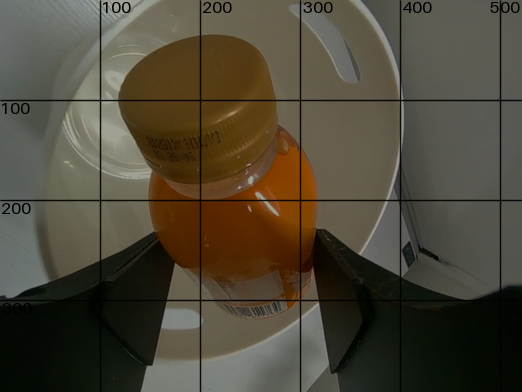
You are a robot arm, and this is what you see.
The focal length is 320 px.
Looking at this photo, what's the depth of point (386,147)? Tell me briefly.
Estimated at 19.3 cm.
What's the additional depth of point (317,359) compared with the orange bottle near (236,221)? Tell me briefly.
68.4 cm behind.
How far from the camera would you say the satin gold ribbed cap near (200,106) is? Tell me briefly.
Around 7.2 cm.
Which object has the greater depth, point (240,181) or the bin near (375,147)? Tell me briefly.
The bin near (375,147) is further.
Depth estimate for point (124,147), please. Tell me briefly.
It's roughly 33.7 cm from the lens.
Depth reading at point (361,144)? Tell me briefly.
20.5 cm.
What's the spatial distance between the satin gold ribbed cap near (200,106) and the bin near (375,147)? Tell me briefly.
It's about 15.4 cm.
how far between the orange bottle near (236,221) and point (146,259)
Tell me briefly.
It's about 3.7 cm.
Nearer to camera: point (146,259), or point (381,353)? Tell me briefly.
Point (381,353) is the nearer one.
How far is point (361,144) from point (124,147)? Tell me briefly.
Around 24.6 cm, point to point.
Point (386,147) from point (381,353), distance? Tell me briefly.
15.1 cm or so.
